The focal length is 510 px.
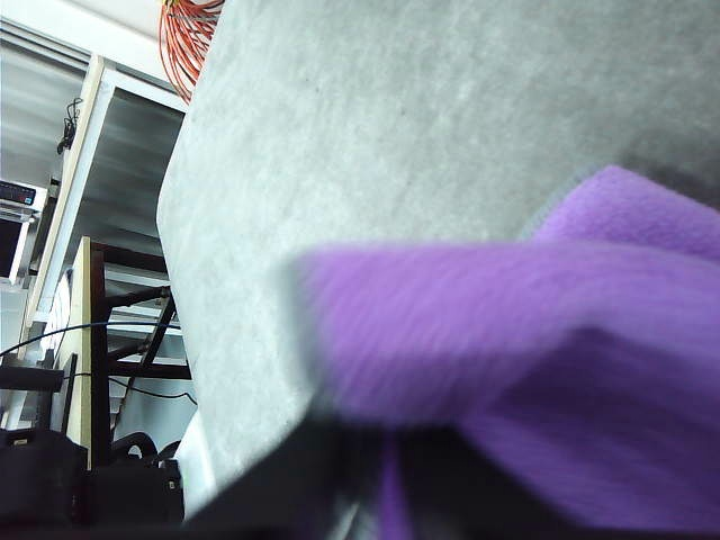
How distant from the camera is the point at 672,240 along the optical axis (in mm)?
120

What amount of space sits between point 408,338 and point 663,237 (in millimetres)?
71

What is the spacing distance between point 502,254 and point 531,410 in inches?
1.43

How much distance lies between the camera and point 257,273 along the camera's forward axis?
1.156 feet

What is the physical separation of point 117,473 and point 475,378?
0.382 m

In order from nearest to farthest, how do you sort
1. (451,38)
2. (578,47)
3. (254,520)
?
(254,520)
(578,47)
(451,38)

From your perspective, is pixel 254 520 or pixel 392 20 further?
pixel 392 20

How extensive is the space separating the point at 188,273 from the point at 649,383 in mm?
434

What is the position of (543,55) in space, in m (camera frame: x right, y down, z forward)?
(0.063, -0.077, 0.185)

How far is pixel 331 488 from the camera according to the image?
80mm

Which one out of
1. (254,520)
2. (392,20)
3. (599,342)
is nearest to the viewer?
(254,520)

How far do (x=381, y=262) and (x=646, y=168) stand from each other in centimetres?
8.7

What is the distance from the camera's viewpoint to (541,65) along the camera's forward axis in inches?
7.29

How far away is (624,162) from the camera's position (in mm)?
152

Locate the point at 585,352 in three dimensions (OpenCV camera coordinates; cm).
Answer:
(4.8, 1.9, 11.4)

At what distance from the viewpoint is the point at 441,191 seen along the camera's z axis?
0.705ft

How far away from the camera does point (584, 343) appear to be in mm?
113

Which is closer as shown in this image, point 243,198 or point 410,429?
point 410,429

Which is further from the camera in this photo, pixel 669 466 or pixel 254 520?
pixel 669 466

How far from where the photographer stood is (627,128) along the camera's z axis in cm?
15.3

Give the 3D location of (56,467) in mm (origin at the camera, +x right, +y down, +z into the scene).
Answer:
(-209, 133, 340)

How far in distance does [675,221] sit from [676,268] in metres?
0.014

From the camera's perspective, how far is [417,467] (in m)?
0.077
